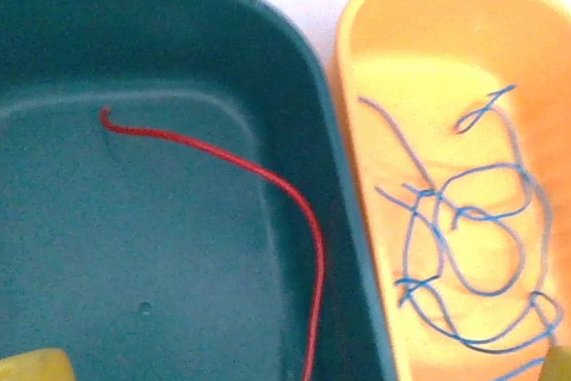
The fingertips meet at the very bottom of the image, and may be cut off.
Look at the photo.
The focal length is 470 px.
Input: How close are the fingertips to the teal bin at (145, 257), distance-wise?
(A) 8.5 centimetres (B) 14.1 centimetres
Output: (B)
Input: In the approach direction, what's the distance between the fingertips and the orange bin at (425, 43)?
(A) 35.9 centimetres (B) 21.9 centimetres (C) 13.3 centimetres (D) 8.1 centimetres
Output: (B)
Input: Where does the orange bin at (425, 43) sit, left or right, with respect to the gripper?
(A) left (B) right
Output: (B)
